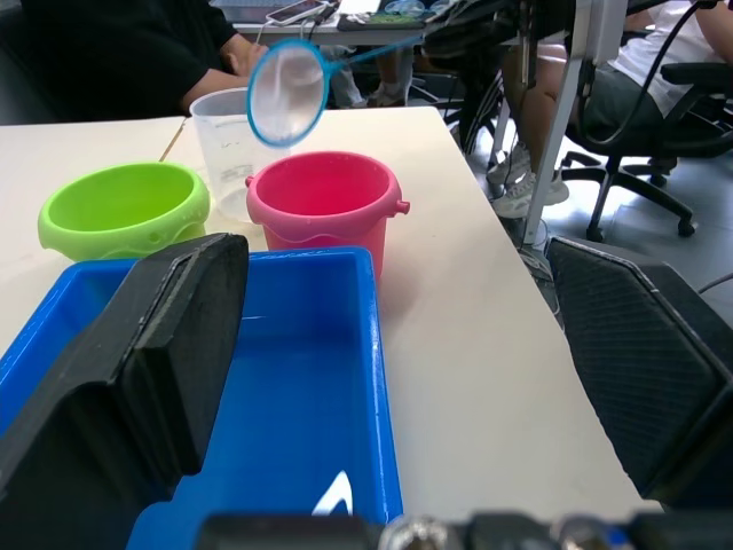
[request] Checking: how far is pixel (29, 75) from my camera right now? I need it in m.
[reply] 0.820 m from the camera.
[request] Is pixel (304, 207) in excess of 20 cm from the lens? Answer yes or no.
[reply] Yes
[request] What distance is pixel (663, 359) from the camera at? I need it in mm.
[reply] Around 63 mm.
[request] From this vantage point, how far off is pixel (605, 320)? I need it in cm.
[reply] 7.6 cm.
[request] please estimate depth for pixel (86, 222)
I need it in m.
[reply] It's roughly 0.343 m from the lens.
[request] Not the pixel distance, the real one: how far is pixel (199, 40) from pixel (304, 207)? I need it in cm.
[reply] Roughly 85.5 cm in a straight line.
